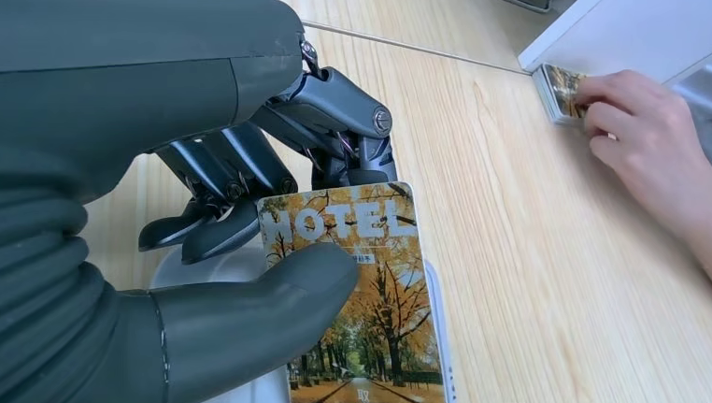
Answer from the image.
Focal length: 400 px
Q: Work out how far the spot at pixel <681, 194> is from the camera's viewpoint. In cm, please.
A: 34.6 cm
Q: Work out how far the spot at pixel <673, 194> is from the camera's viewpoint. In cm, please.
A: 34.8 cm
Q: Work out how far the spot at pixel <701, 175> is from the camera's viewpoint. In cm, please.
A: 34.2 cm
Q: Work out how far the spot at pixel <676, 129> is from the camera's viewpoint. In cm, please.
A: 33.7 cm
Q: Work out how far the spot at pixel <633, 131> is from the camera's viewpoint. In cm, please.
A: 34.8 cm
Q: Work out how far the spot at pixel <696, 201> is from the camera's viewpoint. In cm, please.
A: 34.4 cm
